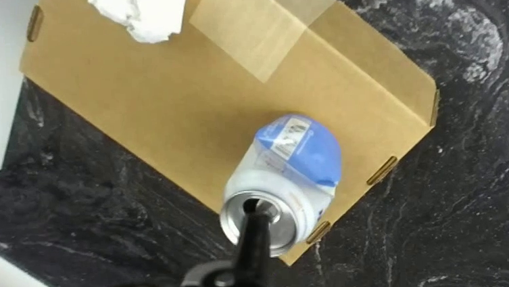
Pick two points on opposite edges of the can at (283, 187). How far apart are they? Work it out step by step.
True size: about 6.6 cm
Edge pixels: (240, 161), (323, 211)
Size in pixels = sqrt((323 - 240)^2 + (211 - 161)^2) = 97 px
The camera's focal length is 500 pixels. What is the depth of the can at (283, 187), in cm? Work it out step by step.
Distance = focal length * true size / size in pixels = 500 * 6.6 / 97 = 34.0 cm
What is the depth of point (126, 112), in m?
0.453
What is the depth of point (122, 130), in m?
0.465
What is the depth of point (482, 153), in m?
0.468
